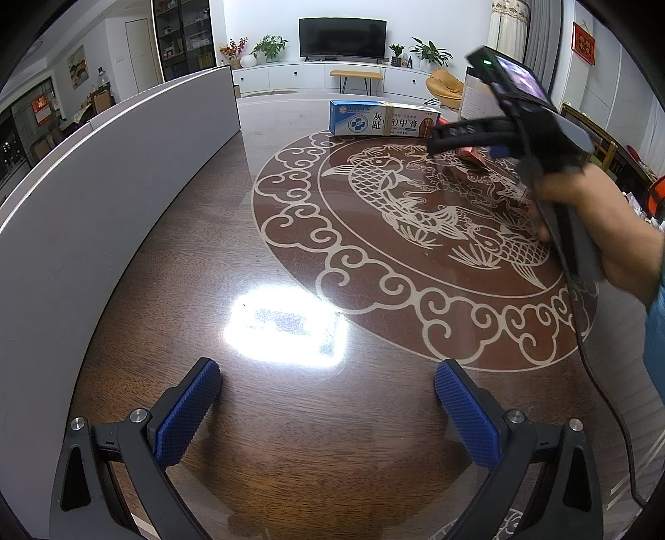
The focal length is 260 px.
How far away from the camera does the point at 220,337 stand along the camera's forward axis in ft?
0.408

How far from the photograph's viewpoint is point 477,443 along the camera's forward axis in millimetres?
62

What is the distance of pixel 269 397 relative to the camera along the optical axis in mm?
108

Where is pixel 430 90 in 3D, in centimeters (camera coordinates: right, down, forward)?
(76.9, -145.3, 134.2)

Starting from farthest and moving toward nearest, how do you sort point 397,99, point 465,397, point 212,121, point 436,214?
point 397,99, point 212,121, point 436,214, point 465,397

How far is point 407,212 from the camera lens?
0.592 feet

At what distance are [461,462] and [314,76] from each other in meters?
2.960

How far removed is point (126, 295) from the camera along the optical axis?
0.139 meters

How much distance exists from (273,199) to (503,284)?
0.593 feet

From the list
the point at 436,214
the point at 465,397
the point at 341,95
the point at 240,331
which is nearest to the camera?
the point at 465,397

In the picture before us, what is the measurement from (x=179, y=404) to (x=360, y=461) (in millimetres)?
76

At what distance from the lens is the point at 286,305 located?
13.5 centimetres

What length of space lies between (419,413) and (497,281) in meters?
0.104

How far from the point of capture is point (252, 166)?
224mm

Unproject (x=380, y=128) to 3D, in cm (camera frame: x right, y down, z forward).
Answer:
(6.5, -19.0, 25.7)

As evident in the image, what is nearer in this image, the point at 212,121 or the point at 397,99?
the point at 212,121

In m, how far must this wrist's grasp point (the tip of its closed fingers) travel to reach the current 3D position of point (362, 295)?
0.038

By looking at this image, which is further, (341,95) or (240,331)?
(341,95)

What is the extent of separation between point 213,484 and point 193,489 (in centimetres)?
1.2

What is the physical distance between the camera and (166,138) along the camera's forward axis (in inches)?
6.39

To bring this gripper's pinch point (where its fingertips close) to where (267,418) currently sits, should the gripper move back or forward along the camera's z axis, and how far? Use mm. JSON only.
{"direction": "back", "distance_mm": 29}

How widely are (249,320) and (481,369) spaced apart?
12.6 centimetres

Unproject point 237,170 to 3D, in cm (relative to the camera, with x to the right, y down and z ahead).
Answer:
(-8.6, -11.5, 22.1)

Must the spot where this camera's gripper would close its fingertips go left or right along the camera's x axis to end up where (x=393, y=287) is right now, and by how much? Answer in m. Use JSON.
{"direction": "right", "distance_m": 0.039}

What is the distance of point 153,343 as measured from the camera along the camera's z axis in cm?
12.1

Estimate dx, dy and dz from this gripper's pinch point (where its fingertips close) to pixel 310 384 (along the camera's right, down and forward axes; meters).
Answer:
(-0.007, 0.009, -0.019)

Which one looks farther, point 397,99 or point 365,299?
point 397,99
